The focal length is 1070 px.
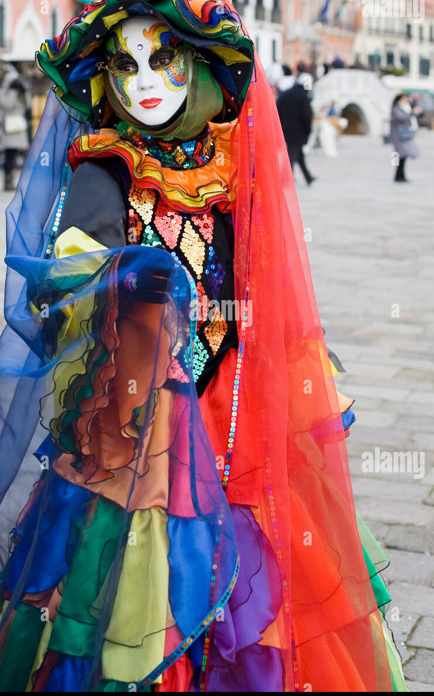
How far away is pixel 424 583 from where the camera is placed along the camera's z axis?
3.32 metres

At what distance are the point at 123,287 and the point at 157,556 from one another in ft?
1.63

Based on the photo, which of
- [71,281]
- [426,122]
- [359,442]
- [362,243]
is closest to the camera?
[71,281]

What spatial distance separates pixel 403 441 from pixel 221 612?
107 inches

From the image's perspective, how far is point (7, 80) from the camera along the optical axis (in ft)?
45.3

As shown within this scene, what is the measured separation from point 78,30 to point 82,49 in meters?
0.04

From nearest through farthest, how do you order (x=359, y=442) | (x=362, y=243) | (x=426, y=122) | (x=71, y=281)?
(x=71, y=281), (x=359, y=442), (x=362, y=243), (x=426, y=122)

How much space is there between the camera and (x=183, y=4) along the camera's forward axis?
84.2 inches

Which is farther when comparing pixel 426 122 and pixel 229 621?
pixel 426 122

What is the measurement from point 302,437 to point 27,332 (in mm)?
593

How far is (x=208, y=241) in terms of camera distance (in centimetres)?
225

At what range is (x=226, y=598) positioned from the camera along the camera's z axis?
6.59ft

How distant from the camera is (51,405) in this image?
6.90 feet

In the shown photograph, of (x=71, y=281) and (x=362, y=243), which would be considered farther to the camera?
(x=362, y=243)

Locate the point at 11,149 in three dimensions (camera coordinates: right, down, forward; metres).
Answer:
(-2.61, -2.52, 13.62)

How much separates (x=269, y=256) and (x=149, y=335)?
0.33 metres

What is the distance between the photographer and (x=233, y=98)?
7.62 ft

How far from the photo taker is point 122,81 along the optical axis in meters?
2.23

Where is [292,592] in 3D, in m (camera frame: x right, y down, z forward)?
(0.15, 0.49, 2.17)

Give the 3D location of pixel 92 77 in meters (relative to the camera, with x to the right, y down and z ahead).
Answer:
(-0.26, -0.57, 2.27)

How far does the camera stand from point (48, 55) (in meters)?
2.23

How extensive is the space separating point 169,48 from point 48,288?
1.97 ft
